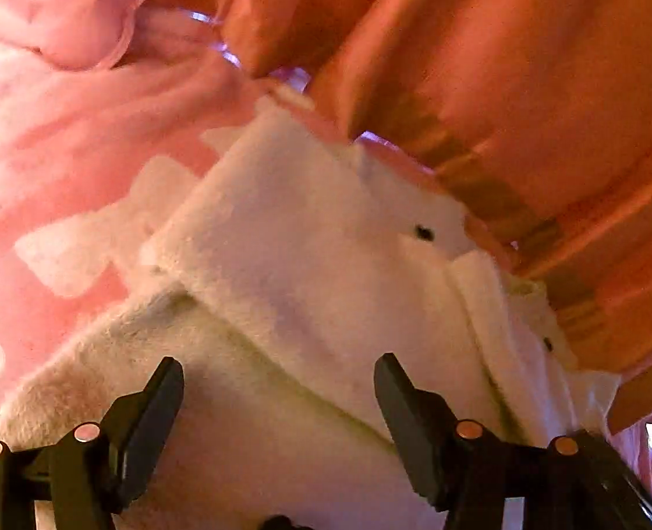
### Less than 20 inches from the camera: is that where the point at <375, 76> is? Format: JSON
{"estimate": true}

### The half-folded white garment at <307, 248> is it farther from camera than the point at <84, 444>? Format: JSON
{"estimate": true}

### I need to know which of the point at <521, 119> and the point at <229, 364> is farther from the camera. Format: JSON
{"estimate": "point at <521, 119>"}

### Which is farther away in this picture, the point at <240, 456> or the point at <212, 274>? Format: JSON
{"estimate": "point at <212, 274>"}

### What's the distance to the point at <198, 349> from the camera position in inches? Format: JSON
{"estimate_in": 5.4}

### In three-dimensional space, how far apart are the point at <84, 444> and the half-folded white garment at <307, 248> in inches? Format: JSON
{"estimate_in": 5.4}

